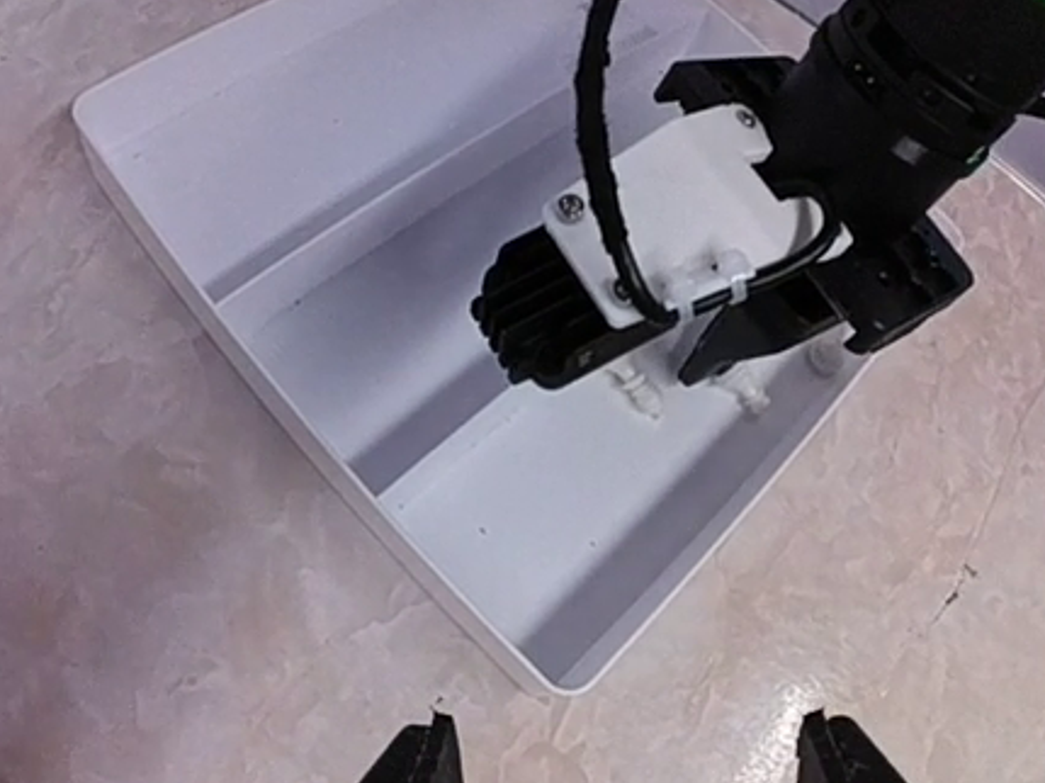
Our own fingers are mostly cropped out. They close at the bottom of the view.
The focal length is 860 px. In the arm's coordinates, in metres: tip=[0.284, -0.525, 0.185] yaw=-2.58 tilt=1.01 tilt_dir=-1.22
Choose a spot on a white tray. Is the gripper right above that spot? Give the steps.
White tray: pixel (326, 164)
Spot straight below the gripper: (448, 768)
Offset right in the picture ≈ -0.065 m
Offset up in the picture ≈ 0.217 m
Picture right, in the arm's axes = (cos(yaw), sin(yaw)) = (cos(-2.58), sin(-2.58)) = (-0.846, -0.533)
Picture up, in the arm's axes = (-sin(yaw), cos(yaw)) = (0.533, -0.846)
Move = offset right × picture right + offset up × picture up = -0.065 × (-0.846, -0.533) + 0.217 × (0.533, -0.846) = (0.171, -0.149) m
Target = tip + move = (0.284, -0.525) + (0.171, -0.149) = (0.455, -0.674) m
Length of the move = √(0.171² + (-0.149)²) = 0.227 m
Lined up (within 0.02 m)? 0.227 ≥ 0.02, so no
